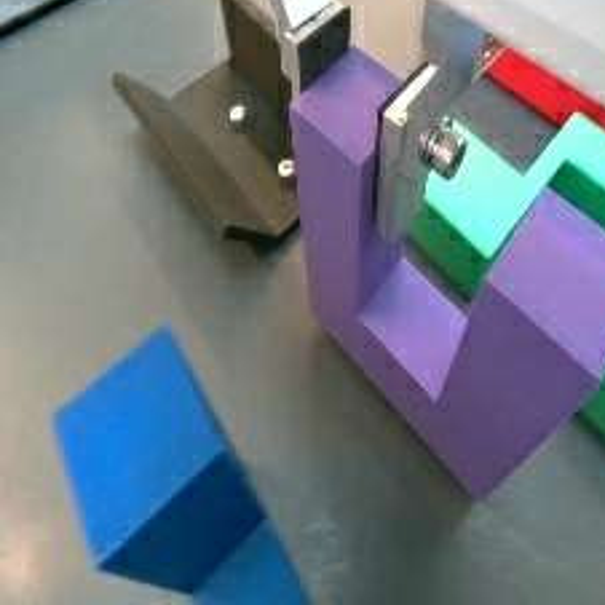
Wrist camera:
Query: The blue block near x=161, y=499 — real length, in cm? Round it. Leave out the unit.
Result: 6
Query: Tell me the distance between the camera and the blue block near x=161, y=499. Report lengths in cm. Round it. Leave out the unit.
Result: 9
